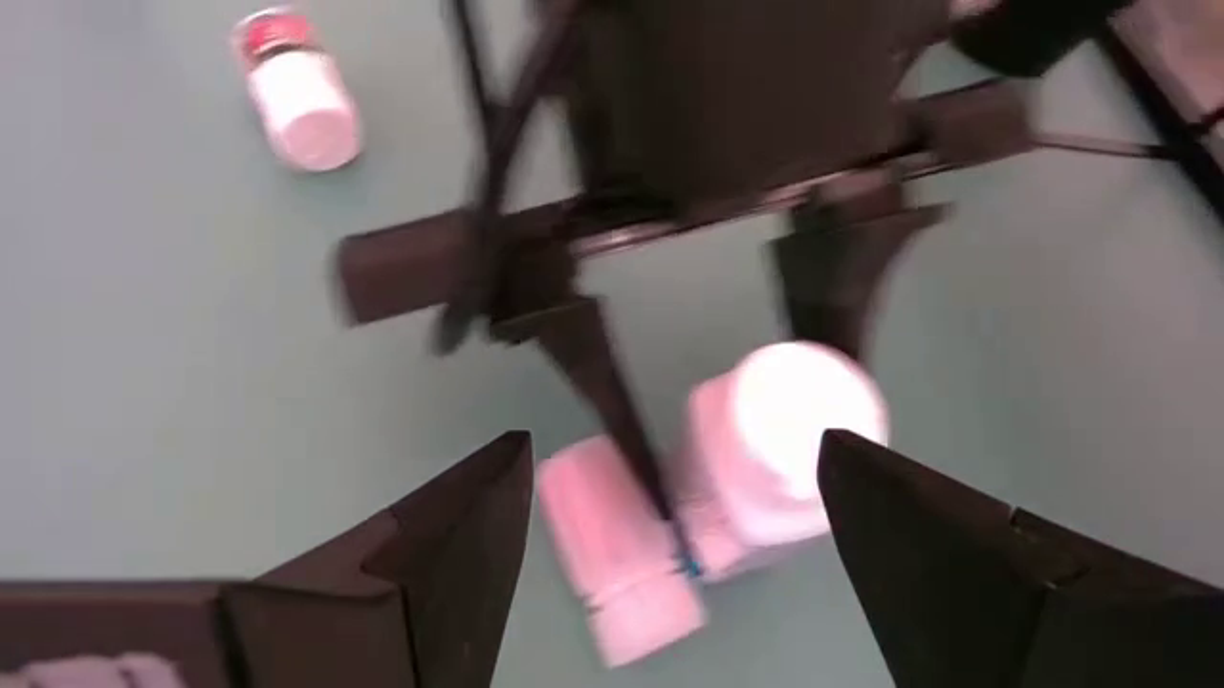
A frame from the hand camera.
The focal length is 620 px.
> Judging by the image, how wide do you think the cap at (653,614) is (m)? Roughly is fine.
Somewhere near 0.02m.
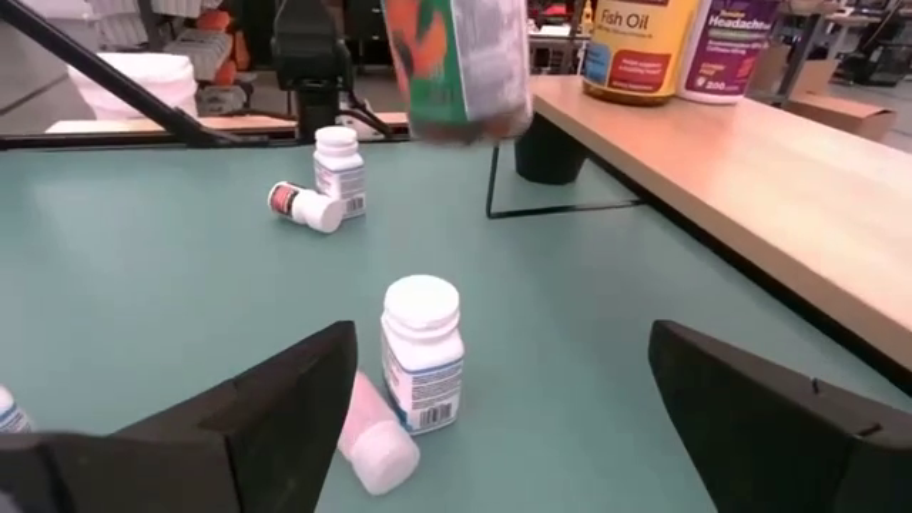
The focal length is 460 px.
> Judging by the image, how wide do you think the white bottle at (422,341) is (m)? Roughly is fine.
Somewhere near 0.04m.
